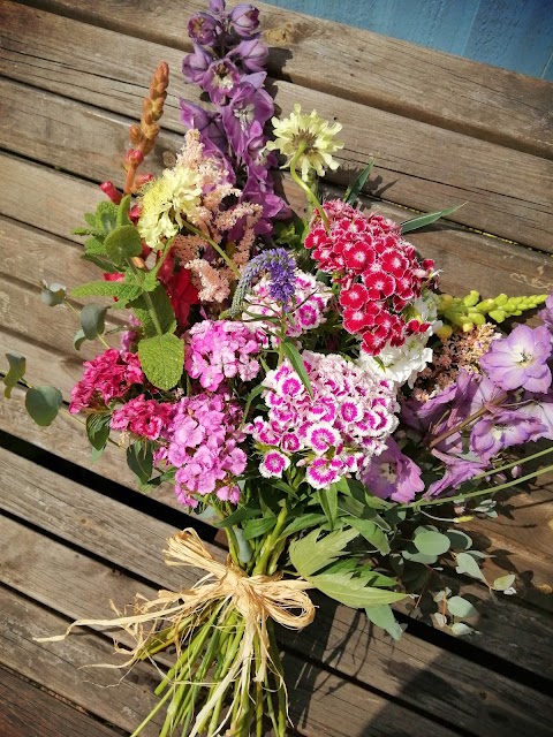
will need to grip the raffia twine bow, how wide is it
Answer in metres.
0.143 meters
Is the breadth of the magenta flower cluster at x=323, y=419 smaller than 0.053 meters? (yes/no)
no
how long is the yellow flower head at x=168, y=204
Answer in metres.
0.050 meters
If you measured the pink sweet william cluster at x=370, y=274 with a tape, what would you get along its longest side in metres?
0.092 meters
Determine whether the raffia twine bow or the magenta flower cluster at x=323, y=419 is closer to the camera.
the magenta flower cluster
